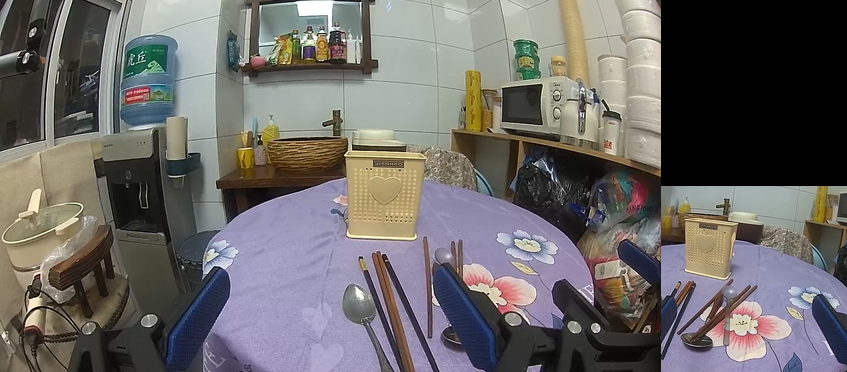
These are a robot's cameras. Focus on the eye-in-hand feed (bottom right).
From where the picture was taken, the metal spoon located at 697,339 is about 232 mm away.
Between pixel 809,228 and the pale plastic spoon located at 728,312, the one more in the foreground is the pale plastic spoon located at 728,312.
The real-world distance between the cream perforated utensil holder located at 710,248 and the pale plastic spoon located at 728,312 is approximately 194 mm.
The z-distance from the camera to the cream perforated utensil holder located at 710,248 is 428 mm.
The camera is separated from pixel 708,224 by 402 mm.
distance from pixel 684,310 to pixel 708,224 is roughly 228 mm
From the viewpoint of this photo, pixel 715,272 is 457 mm away.
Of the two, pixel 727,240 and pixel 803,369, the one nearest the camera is pixel 803,369.
